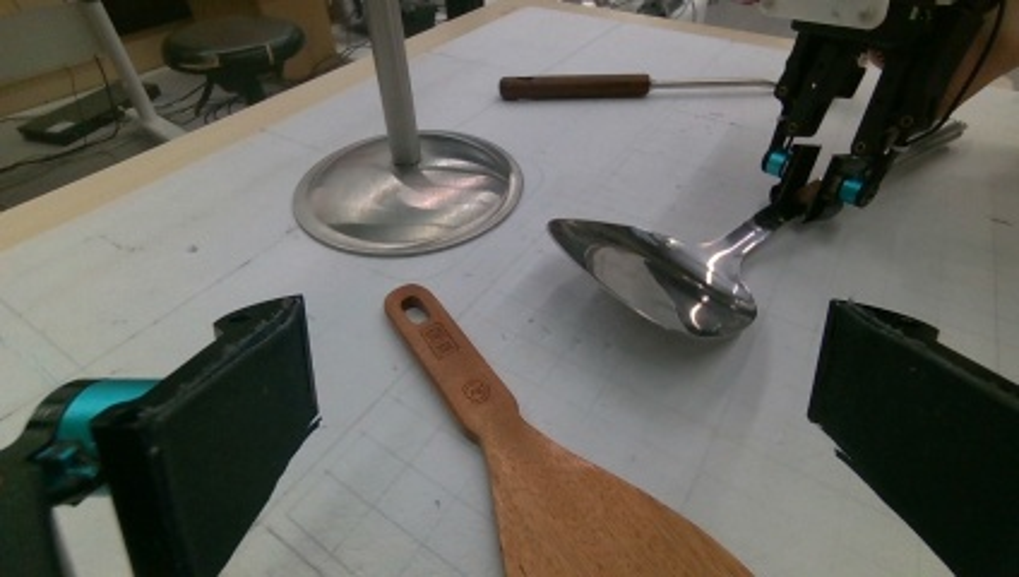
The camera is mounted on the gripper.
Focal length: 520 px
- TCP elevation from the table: 103mm.
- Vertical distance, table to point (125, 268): 0mm.
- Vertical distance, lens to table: 187mm.
